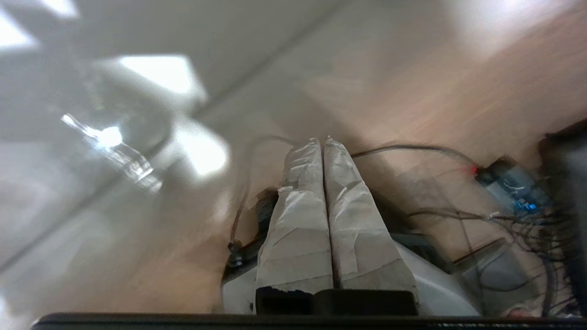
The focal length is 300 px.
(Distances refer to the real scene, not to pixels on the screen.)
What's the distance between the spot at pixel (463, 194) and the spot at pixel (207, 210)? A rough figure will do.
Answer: 71 centimetres.
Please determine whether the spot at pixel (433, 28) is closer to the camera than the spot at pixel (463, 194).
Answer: Yes.
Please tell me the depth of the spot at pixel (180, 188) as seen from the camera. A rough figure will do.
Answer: 78 centimetres.
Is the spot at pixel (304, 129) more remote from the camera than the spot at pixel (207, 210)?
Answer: No.
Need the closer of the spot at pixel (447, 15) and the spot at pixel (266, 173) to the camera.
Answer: The spot at pixel (447, 15).
